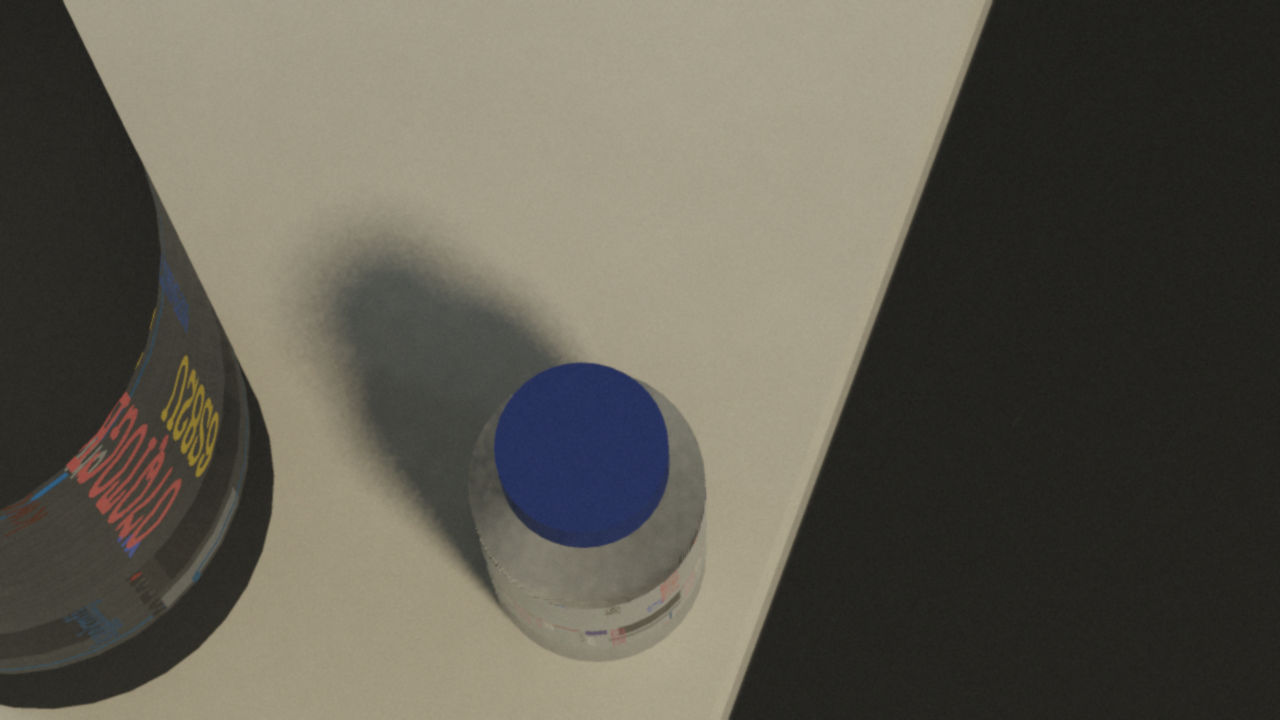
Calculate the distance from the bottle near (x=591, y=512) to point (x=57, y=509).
3.8 inches

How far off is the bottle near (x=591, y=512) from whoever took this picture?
25.0 inches

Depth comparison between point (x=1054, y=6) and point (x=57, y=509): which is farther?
Point (x=1054, y=6)

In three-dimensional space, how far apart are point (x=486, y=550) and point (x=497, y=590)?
1.5 inches

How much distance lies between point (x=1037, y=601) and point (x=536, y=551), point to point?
35.7 inches

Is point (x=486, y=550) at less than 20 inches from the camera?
No

